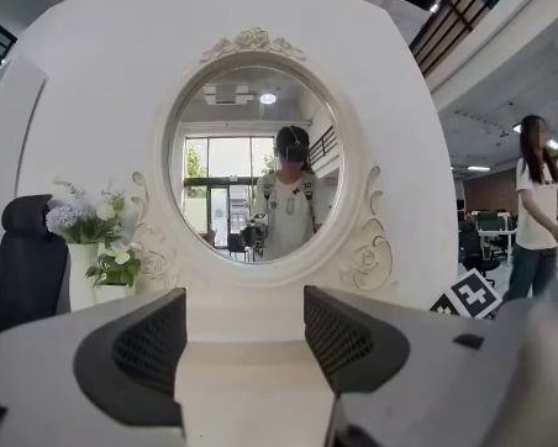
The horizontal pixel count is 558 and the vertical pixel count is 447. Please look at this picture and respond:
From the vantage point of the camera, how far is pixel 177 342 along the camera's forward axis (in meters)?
0.075

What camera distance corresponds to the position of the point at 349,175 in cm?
44.2

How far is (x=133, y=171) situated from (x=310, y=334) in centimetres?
48.6

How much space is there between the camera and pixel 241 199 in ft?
1.454

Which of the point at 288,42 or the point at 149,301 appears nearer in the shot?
the point at 149,301

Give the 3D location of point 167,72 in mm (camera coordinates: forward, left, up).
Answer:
(364, 304, 429)

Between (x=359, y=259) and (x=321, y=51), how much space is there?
60.1 centimetres

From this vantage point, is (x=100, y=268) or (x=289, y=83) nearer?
(x=100, y=268)

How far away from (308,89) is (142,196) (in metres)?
0.533

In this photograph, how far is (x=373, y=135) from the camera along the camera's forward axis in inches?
18.26

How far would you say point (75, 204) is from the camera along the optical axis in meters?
0.241

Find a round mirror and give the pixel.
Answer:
[253, 163]

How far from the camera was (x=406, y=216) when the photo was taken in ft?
1.598

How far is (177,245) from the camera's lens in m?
0.379

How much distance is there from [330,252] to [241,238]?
0.206m

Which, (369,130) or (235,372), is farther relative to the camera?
(369,130)

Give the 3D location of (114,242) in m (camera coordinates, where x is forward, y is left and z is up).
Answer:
(0.343, 0.388, -0.058)

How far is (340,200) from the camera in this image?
1.454 feet
